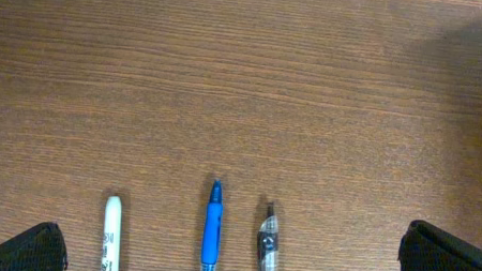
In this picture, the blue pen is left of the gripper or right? left
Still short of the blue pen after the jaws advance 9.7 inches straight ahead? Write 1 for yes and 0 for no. 0
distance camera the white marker 9.6 inches
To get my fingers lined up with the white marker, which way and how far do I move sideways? left: 3.5 inches
